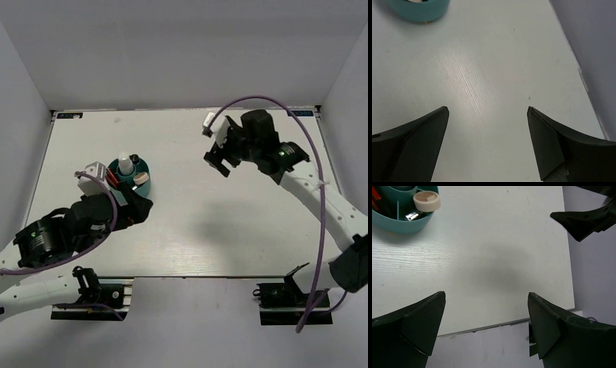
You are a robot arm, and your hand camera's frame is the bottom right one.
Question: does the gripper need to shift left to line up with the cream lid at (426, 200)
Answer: Yep.

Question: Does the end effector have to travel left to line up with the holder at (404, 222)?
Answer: Yep.

